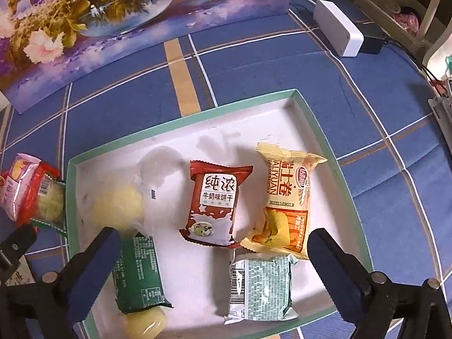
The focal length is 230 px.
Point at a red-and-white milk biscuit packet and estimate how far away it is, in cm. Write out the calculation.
Position in the image: (215, 196)
Endpoints: (209, 245), (221, 166)
Apparent size = √((221 - 209)² + (245 - 166)²) = 80 px
Real size ≈ 7.5 cm
Distance = focal length · real size / apparent size = 230 · 7.5 / 80 = 21.6 cm
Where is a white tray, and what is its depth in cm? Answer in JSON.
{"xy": [223, 134], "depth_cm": 25.7}
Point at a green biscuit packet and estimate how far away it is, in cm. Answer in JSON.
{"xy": [137, 278], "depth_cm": 17.8}
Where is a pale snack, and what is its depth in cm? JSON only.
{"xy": [145, 325], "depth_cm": 16.1}
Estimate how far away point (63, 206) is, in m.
0.236
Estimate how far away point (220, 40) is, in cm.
32.7
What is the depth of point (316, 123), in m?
0.217
